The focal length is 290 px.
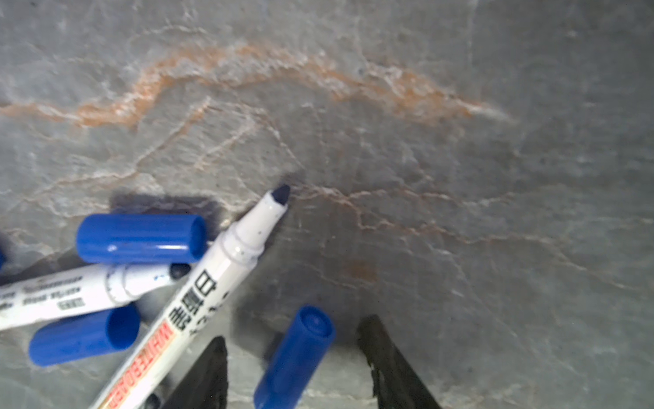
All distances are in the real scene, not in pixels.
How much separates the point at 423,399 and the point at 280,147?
6.8 cm

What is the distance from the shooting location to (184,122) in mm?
81

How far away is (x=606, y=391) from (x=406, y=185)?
0.291 ft

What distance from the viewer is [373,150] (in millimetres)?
83

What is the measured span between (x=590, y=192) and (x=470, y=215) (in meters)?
0.030

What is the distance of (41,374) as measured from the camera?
112 millimetres

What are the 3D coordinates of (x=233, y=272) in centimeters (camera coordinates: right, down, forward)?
(-2.6, 1.7, 8.1)

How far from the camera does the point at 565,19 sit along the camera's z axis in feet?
0.237

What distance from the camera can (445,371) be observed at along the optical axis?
0.103 meters

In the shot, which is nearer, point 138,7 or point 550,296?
point 138,7

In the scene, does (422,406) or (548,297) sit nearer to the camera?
(422,406)

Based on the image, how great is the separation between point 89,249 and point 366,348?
0.089 meters

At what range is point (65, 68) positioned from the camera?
0.254 ft

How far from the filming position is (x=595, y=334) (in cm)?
9.7

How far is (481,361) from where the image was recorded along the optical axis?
10.2 cm

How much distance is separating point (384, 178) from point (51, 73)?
102 millimetres

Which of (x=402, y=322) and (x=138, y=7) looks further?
(x=402, y=322)

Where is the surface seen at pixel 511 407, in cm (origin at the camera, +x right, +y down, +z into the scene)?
(5.9, 6.2, 10.6)

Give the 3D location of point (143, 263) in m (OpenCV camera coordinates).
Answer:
(-0.056, 0.017, 0.087)

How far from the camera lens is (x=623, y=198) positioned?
0.085m

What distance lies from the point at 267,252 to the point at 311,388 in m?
0.050
